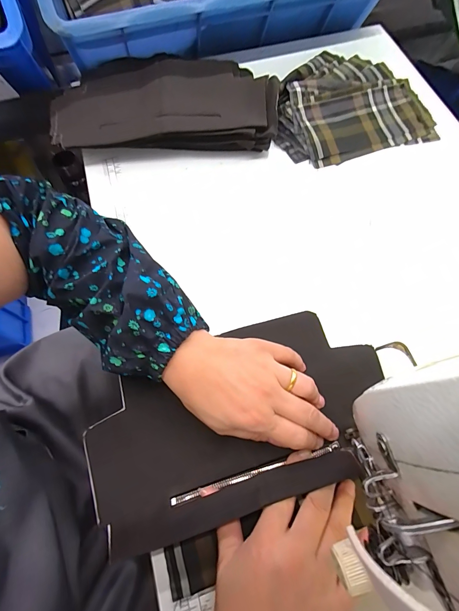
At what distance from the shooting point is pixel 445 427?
0.10 m

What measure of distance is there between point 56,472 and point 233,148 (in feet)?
1.57

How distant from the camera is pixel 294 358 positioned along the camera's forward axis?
275 mm

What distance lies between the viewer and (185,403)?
251 mm

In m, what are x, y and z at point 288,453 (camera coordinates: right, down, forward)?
(0.053, 0.135, 0.261)

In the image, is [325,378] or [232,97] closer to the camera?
[325,378]

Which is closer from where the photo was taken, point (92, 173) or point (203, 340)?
point (203, 340)

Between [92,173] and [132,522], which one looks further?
[92,173]

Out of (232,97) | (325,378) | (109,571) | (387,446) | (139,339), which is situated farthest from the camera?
(232,97)

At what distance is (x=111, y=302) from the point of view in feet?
0.84

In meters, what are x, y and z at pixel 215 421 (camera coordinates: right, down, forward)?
(-0.011, 0.098, 0.243)

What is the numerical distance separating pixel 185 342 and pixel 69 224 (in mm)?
153

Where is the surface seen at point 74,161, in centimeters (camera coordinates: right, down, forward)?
(-39.6, -36.8, 73.3)

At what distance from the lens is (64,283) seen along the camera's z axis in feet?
0.84

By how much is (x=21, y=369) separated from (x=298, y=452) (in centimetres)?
43.6

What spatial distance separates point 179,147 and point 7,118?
1.047ft

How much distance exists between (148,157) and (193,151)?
0.209 feet

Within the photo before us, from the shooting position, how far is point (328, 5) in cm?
45.8

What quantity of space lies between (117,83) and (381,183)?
41.4 cm

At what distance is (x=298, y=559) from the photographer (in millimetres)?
200

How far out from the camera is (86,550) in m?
0.35

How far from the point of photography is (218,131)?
373 millimetres

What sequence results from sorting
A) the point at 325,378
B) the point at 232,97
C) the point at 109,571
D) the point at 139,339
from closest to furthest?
1. the point at 139,339
2. the point at 325,378
3. the point at 109,571
4. the point at 232,97
